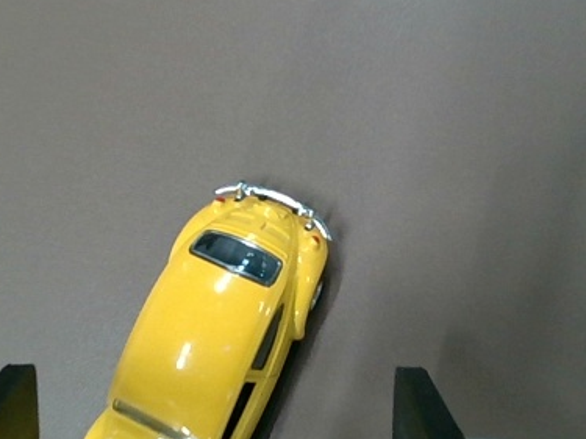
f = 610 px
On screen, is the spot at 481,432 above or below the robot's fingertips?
below
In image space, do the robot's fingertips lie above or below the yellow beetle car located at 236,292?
below
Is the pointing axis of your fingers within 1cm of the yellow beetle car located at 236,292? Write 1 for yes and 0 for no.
0
